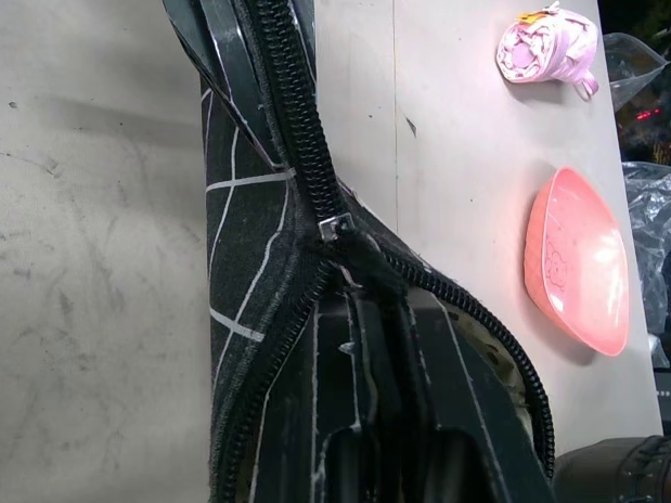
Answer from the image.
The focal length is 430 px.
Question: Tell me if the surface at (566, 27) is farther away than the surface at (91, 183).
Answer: Yes.

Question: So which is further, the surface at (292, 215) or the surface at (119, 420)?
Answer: The surface at (119, 420).

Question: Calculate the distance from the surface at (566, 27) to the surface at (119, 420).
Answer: 42.1 centimeters.

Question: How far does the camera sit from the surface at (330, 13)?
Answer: 26.4 centimeters.

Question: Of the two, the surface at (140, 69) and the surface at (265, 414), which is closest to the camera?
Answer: The surface at (265, 414).

